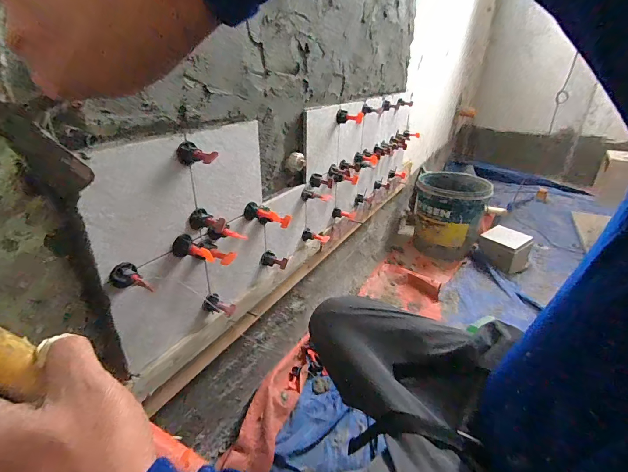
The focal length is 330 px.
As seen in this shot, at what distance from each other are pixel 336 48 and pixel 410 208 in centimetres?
111.8

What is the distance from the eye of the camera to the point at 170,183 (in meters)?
0.443

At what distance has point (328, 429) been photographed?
0.787m

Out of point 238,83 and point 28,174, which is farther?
point 238,83

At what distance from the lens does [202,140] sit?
46.8 centimetres

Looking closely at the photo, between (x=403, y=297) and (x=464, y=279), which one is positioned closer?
(x=403, y=297)

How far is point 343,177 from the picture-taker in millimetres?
837

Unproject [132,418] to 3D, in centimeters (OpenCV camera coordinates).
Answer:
(-10.4, 10.5, 19.2)

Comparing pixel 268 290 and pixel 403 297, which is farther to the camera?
pixel 403 297

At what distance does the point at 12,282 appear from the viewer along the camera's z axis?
1.107ft

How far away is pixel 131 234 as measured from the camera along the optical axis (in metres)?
0.411

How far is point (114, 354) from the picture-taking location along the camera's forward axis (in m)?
0.428

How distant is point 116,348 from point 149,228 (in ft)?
0.523

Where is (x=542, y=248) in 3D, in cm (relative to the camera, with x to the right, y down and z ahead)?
(111.8, 6.1, 163.5)

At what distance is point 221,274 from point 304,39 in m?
0.466

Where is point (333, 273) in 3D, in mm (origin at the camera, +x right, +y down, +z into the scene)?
(62, 120, 1087)

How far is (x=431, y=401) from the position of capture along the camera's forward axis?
0.469 metres

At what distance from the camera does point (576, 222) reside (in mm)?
1959

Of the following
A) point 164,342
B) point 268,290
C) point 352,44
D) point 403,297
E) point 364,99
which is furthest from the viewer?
point 403,297

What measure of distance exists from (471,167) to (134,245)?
263.4 centimetres

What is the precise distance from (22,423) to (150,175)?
0.988ft

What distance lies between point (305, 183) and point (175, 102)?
0.350m

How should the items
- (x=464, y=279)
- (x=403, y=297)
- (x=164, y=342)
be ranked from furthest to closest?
(x=464, y=279)
(x=403, y=297)
(x=164, y=342)
